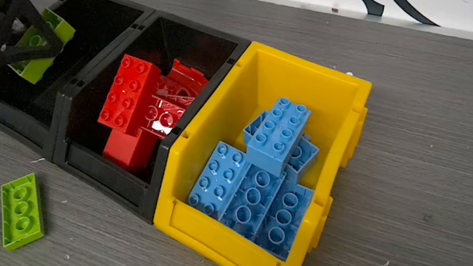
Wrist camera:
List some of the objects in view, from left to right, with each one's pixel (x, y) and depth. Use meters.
1. red toy brick: [128, 99]; 0.332 m
2. red toy brick: [133, 153]; 0.348 m
3. red toy brick: [162, 115]; 0.355 m
4. black plastic bin: [164, 38]; 0.432 m
5. red toy brick: [193, 80]; 0.430 m
6. blue toy brick: [215, 188]; 0.317 m
7. blue toy brick: [257, 190]; 0.308 m
8. blue toy brick: [270, 148]; 0.301 m
9. blue toy brick: [277, 235]; 0.304 m
10. blue toy brick: [305, 153]; 0.328 m

